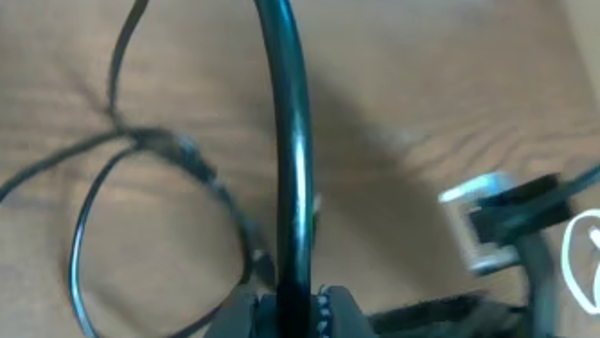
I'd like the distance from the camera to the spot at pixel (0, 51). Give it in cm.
approx. 34.0 cm
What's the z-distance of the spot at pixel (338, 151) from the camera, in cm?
approx. 50.4 cm
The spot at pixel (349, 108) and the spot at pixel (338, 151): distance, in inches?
approx. 1.9 in
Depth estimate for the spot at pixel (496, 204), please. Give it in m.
approx. 0.249 m
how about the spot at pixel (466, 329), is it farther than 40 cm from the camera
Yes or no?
no
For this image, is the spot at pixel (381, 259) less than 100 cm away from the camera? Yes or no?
yes
